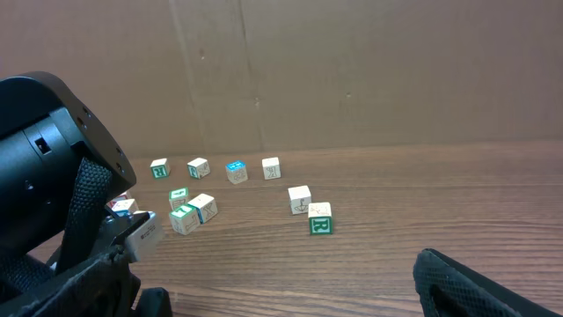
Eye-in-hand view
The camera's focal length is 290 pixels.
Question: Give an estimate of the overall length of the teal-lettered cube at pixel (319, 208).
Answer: Estimated 4.0cm.

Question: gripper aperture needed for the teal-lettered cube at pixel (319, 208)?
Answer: Just about 2.8cm.

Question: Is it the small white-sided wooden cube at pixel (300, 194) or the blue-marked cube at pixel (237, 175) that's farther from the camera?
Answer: Looks like the blue-marked cube.

